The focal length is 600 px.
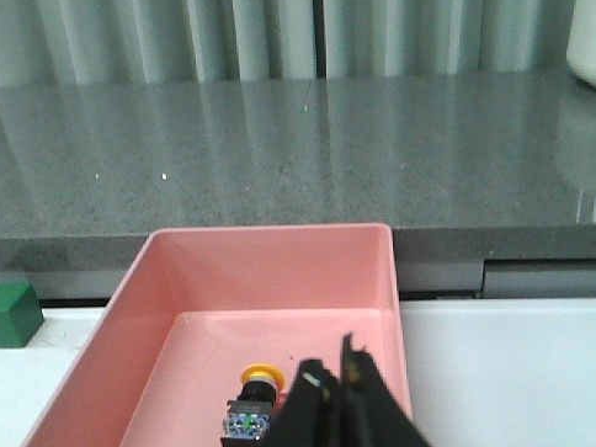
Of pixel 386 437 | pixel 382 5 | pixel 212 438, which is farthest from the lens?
pixel 382 5

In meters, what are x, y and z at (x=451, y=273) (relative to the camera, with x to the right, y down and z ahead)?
(0.164, 0.054, 0.640)

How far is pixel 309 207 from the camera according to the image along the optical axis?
2.175 ft

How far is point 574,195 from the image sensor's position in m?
0.645

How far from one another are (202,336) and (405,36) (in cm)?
75.2

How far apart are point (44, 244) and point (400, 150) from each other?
0.442 metres

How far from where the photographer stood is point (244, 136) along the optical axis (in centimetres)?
88.6

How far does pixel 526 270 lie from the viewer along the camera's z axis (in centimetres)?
63.4

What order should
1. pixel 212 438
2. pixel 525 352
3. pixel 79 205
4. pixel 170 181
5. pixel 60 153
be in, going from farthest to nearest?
1. pixel 60 153
2. pixel 170 181
3. pixel 79 205
4. pixel 525 352
5. pixel 212 438

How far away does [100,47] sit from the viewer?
120.8cm

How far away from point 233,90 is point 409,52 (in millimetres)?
342

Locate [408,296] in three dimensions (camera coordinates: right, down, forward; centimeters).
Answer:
(12.2, 8.0, 66.3)

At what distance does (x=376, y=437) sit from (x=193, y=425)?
458mm

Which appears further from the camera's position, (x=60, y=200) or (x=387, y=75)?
(x=387, y=75)

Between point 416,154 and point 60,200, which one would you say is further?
point 416,154

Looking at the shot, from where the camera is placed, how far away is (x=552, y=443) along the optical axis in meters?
0.470

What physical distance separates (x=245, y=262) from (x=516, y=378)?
0.920ft

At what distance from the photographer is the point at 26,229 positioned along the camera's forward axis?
2.159ft

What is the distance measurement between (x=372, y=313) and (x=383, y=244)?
0.084 metres

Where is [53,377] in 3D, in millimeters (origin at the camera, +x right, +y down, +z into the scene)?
(-230, 145, 585)

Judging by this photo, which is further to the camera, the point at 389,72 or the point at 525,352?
the point at 389,72

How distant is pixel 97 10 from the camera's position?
1.184 meters

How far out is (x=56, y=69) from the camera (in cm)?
125.5
